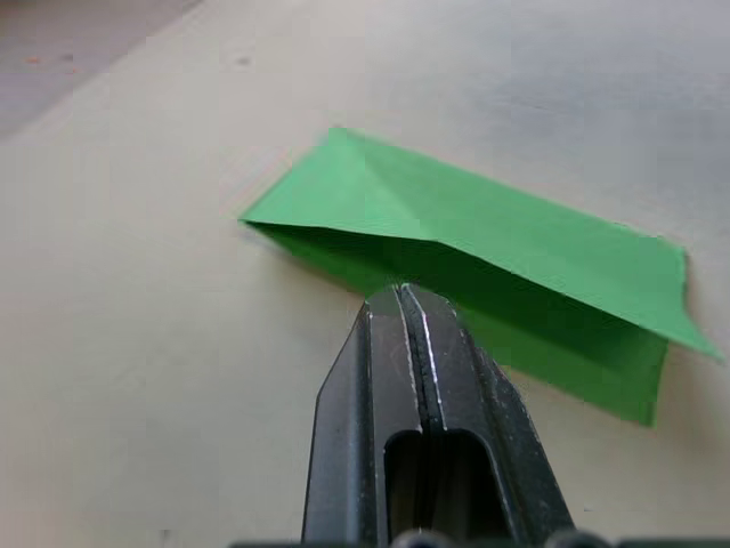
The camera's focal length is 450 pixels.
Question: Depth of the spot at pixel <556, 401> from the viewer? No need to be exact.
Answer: 11 cm.

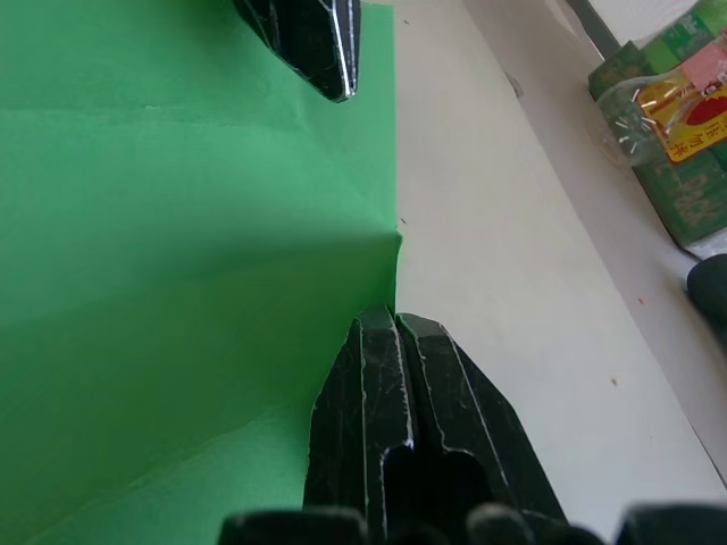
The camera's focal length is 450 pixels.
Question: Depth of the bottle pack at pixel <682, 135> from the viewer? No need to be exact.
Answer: 31 cm.

